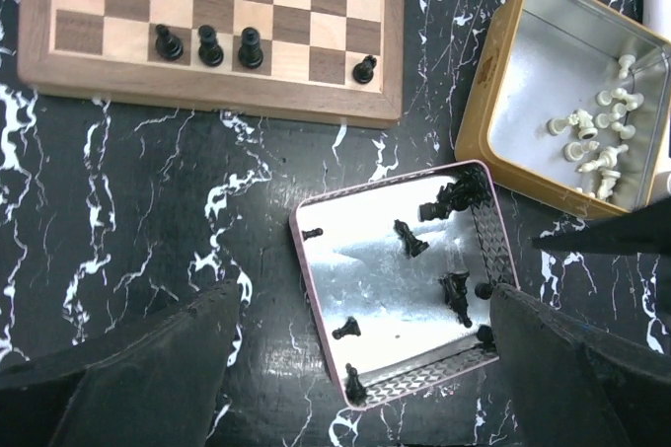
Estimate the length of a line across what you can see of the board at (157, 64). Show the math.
Real size ≈ 29.0 cm
Endpoints: (18, 64), (402, 64)
Size in the image = 402 - 18 = 384 px
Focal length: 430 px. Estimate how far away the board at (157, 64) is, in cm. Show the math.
Depth = focal length · real size / size in the image = 430 · 29.0 / 384 = 32.5 cm
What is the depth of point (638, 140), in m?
0.44
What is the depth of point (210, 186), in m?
0.35
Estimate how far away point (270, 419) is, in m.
0.36
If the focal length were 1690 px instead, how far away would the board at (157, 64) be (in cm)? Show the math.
Depth = focal length · real size / size in the image = 1690 · 29.0 / 384 = 127.6 cm
